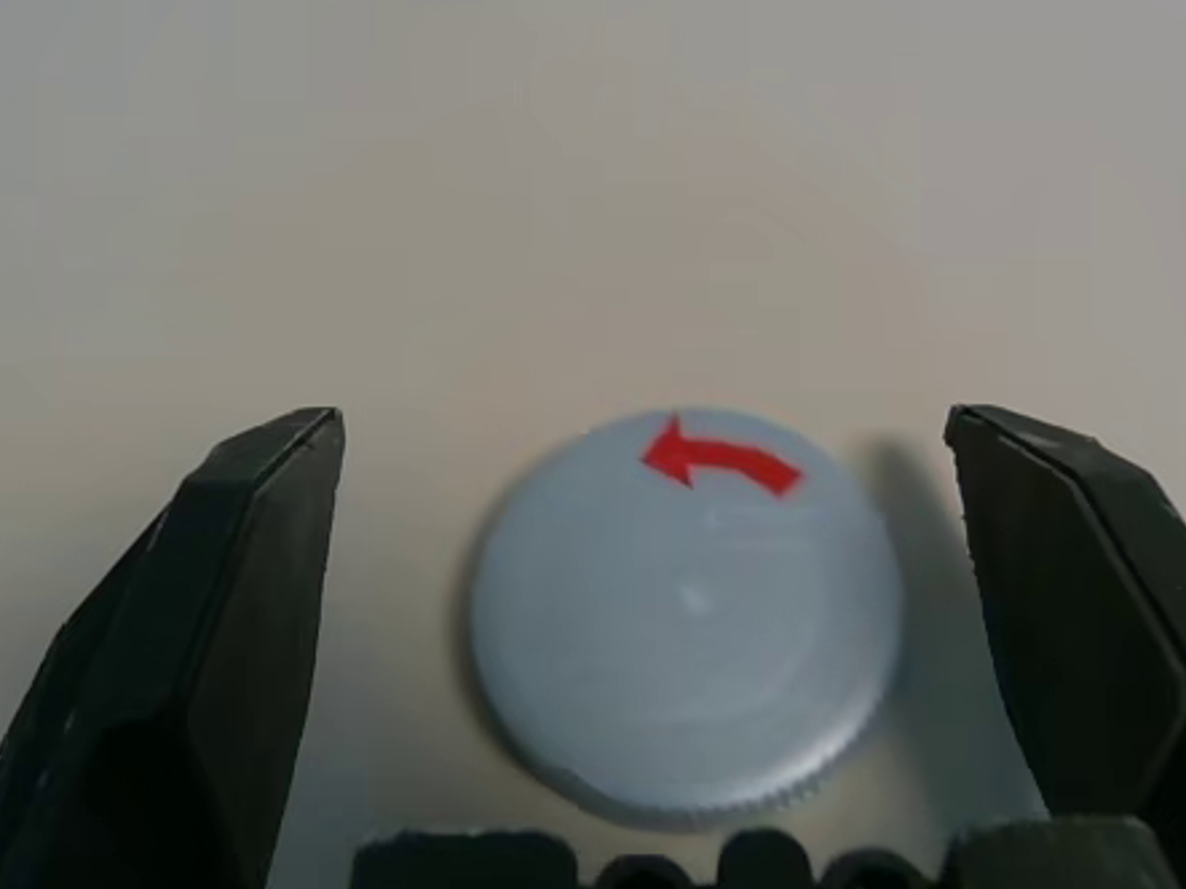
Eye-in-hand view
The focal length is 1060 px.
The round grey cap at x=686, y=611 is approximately 2.0 inches in width.
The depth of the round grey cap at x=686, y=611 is 4.9 inches.
